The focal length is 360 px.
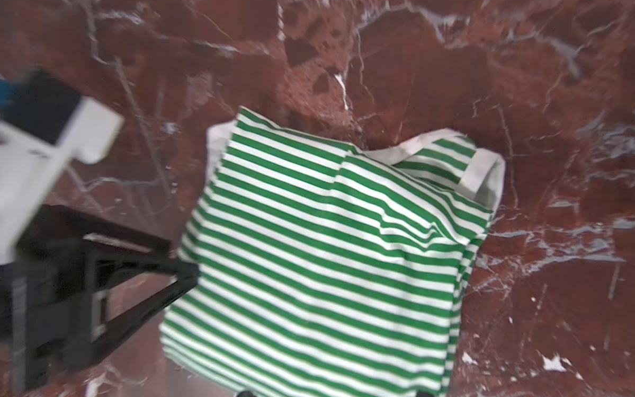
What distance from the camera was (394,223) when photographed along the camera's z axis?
0.729 ft

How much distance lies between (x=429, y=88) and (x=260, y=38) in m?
0.144

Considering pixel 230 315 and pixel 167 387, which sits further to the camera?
pixel 167 387

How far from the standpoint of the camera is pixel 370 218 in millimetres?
232

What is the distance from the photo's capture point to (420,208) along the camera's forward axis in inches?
8.31

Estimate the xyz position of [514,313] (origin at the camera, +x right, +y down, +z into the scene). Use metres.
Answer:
(0.127, 0.069, 0.224)

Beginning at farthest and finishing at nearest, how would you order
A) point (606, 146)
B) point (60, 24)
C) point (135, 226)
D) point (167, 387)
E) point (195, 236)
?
point (60, 24), point (135, 226), point (167, 387), point (195, 236), point (606, 146)

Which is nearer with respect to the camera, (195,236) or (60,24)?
(195,236)

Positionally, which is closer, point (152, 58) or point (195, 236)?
point (195, 236)

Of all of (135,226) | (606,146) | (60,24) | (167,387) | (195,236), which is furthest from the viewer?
(60,24)

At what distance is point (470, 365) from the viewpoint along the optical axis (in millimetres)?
229

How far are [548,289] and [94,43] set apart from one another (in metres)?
0.429

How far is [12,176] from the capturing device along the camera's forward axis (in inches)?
6.42

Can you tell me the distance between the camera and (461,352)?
231 millimetres

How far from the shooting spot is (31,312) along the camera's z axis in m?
0.173

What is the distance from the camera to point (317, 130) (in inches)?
10.84

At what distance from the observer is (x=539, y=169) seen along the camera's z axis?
0.742 feet

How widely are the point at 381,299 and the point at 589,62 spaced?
19.5cm

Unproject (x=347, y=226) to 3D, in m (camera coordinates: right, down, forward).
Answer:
(0.020, 0.018, 0.239)

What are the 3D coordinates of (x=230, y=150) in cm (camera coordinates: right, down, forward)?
(-6.4, -3.2, 26.6)

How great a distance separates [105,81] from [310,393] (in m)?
0.315

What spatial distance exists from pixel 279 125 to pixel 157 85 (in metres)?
0.126

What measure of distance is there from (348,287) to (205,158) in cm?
15.8
